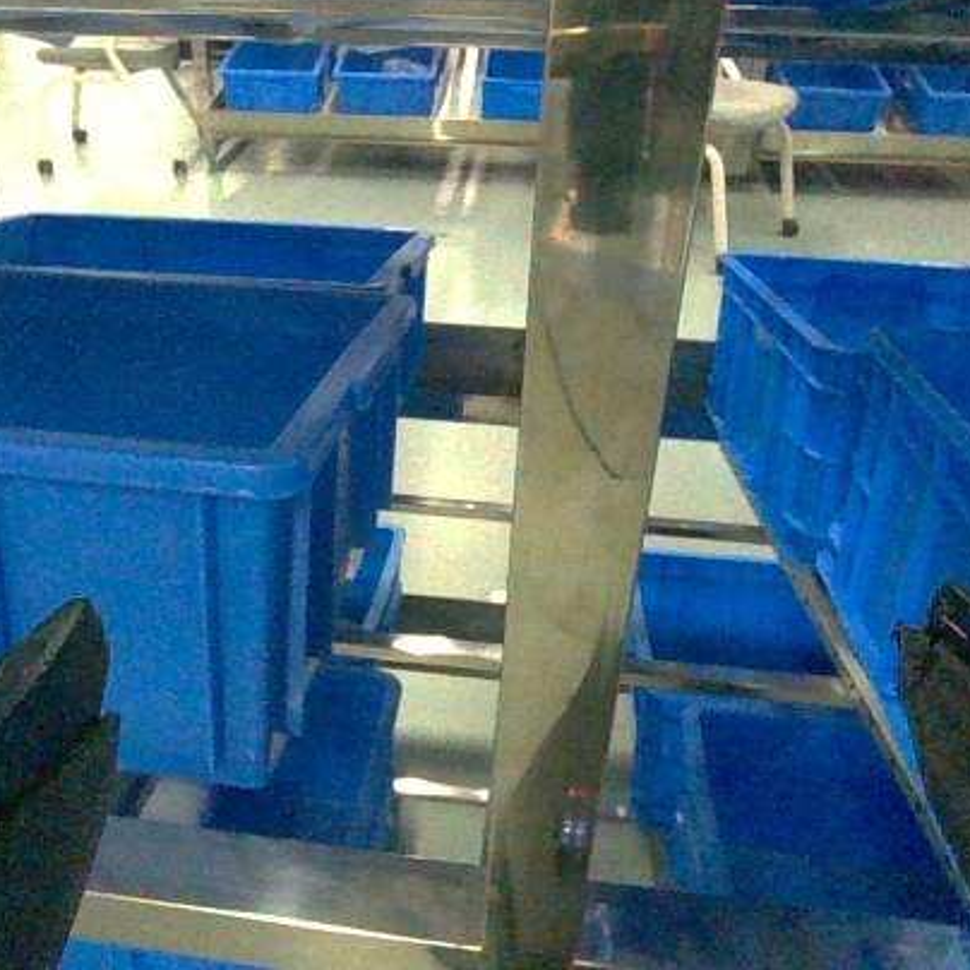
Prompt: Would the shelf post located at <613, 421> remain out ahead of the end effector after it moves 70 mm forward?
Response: yes

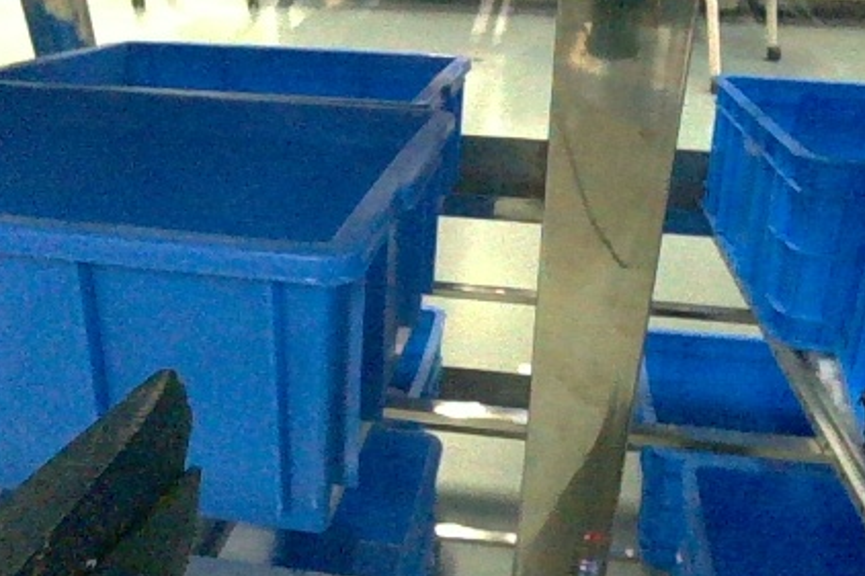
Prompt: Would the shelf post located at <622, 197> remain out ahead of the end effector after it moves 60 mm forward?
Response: yes

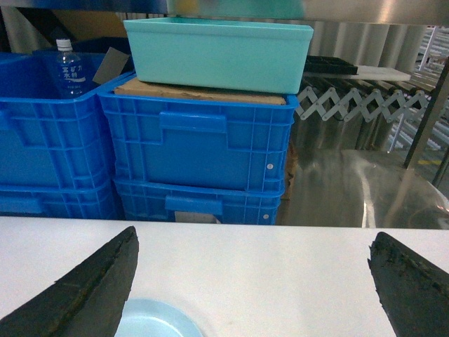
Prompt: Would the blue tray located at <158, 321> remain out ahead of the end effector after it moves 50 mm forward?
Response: yes

